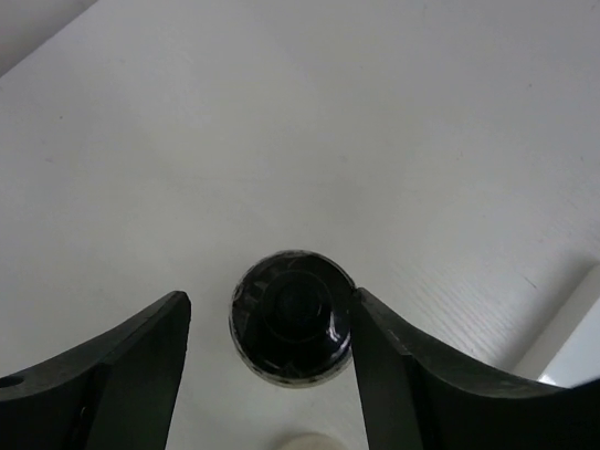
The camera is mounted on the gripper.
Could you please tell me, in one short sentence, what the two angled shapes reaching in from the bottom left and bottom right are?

They are the fingers of a gripper.

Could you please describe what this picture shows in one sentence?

A shiny black round object is seen from above on a pale surface, between two dark gripper fingers, with parts of whitish objects at the right and bottom edges.

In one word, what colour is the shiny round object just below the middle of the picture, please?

Black

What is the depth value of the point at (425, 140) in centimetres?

about 31.8 centimetres

